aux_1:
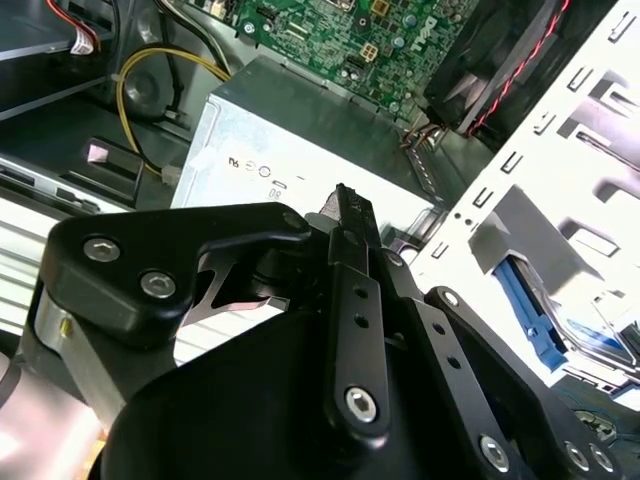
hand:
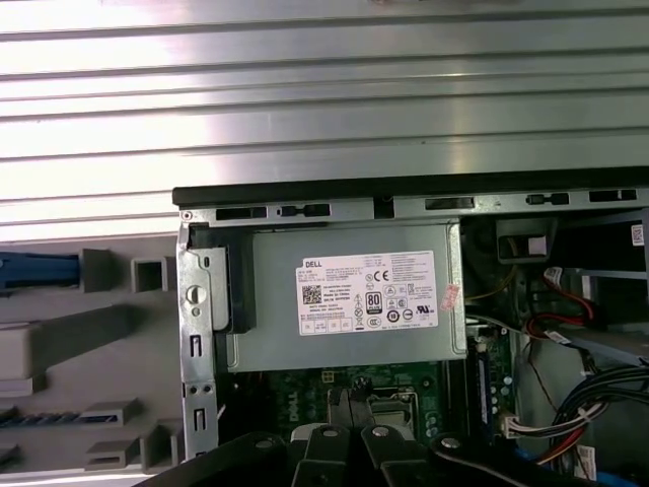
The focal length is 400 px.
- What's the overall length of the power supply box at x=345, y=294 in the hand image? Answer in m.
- around 0.112 m
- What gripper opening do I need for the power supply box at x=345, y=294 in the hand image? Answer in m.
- around 0.075 m
